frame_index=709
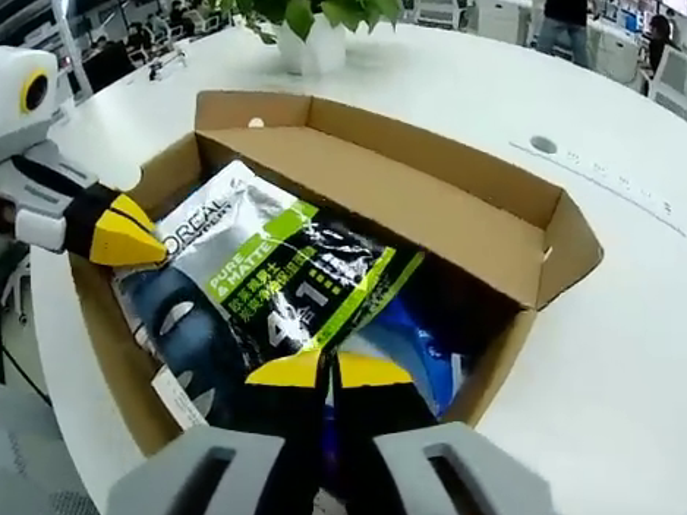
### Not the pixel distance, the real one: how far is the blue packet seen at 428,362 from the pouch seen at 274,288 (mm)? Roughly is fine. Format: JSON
{"estimate_mm": 86}

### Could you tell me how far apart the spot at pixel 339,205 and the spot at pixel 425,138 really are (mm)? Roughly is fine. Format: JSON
{"estimate_mm": 154}

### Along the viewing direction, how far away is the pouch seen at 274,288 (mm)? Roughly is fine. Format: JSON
{"estimate_mm": 150}

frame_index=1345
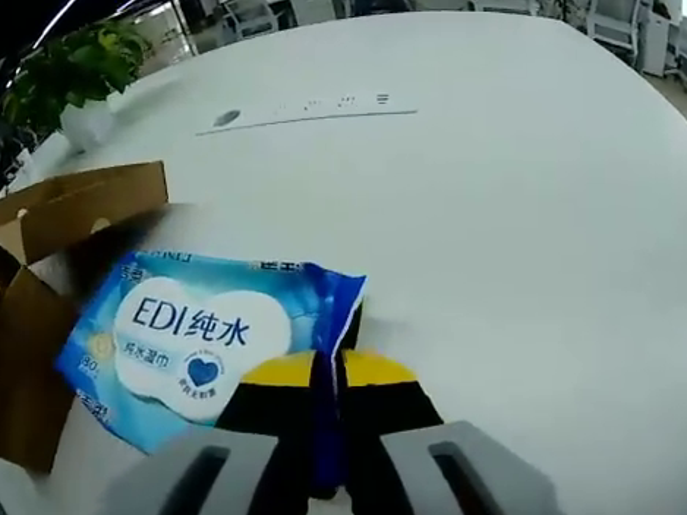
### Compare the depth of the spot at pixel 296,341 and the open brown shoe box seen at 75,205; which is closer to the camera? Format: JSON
{"estimate": "spot at pixel 296,341"}

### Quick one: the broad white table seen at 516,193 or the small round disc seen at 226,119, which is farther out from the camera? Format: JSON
{"estimate": "small round disc"}

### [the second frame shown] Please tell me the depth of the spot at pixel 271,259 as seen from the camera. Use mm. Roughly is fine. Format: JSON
{"estimate_mm": 205}

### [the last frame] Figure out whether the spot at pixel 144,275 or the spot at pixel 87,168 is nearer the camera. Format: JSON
{"estimate": "spot at pixel 144,275"}

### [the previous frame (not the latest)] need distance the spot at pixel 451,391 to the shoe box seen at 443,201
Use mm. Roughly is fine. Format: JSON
{"estimate_mm": 136}

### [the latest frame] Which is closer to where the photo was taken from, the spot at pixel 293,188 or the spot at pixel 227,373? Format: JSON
{"estimate": "spot at pixel 227,373"}

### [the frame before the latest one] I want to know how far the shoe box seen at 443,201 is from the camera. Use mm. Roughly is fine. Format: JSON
{"estimate_mm": 217}

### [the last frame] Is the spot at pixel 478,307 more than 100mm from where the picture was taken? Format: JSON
{"estimate": true}

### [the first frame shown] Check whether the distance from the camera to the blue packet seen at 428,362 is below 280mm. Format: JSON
{"estimate": true}

